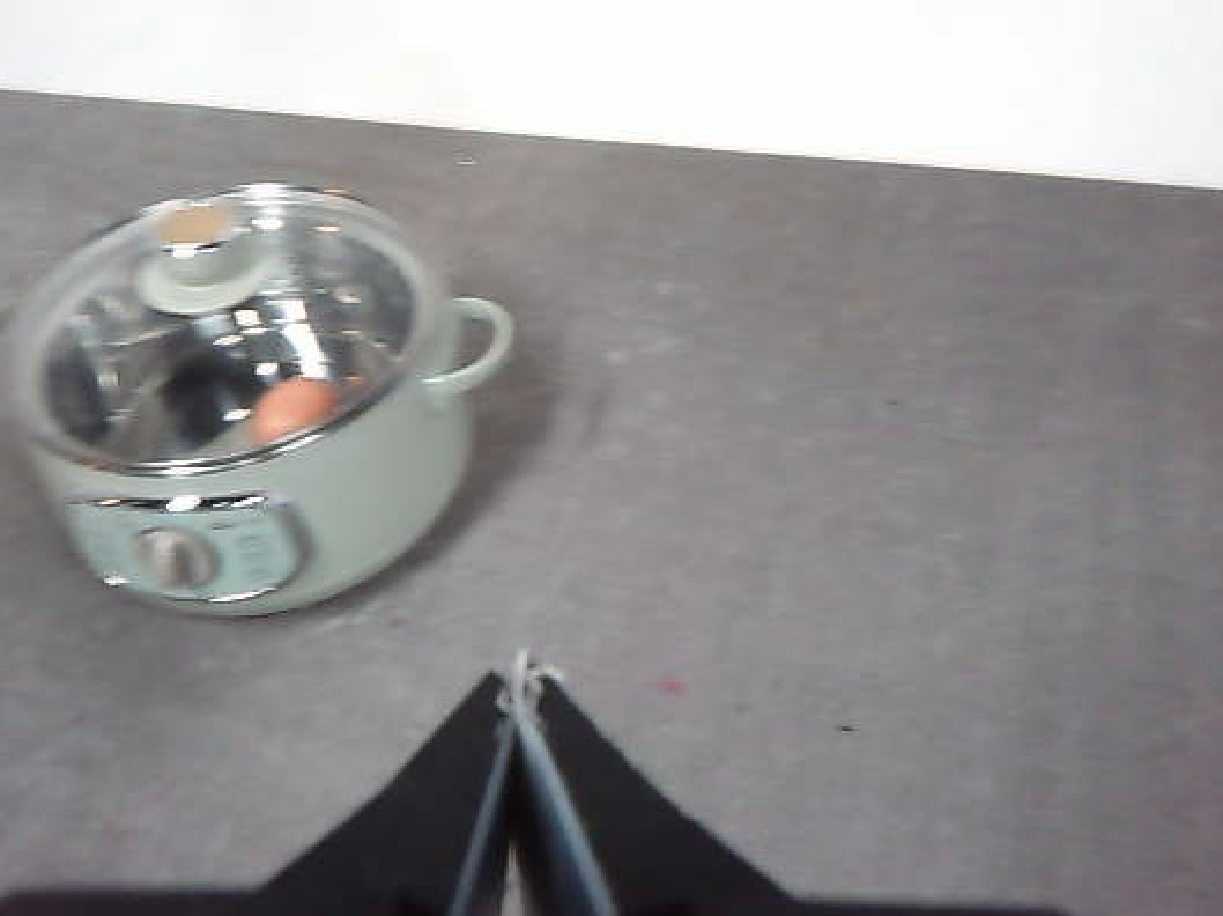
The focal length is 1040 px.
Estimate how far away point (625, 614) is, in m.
0.574
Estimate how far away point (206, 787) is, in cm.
52.5
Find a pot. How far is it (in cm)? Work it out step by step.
Pixel: (357, 498)
Opposite edges: (53, 504), (447, 289)
Size in pixels = √((447 − 53)² + (504 − 289)²) = 449 px
Physical size ≈ 23.0 cm
Distance from the camera = focal length × physical size / size in pixels = 1040 × 23.0 / 449 = 53.3 cm
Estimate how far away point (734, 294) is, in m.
0.744
